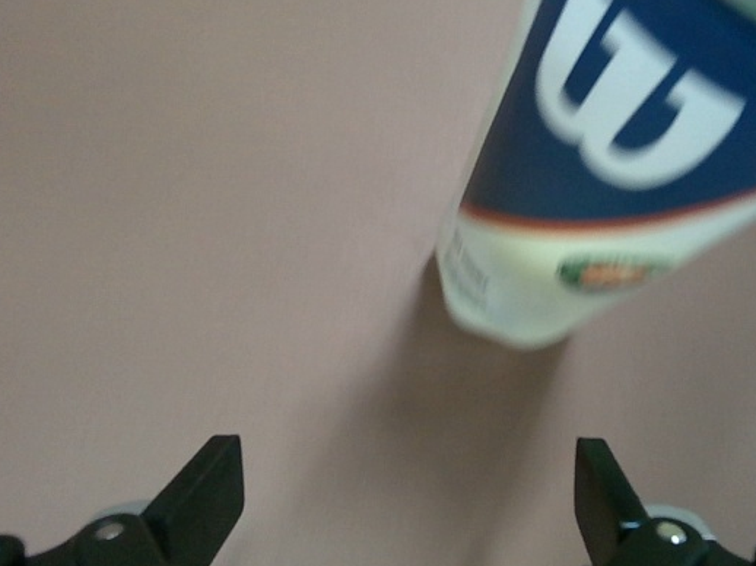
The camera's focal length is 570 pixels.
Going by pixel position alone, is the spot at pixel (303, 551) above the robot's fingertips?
No.
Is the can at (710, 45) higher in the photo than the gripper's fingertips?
Yes.
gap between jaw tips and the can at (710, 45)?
About 13.4 cm.
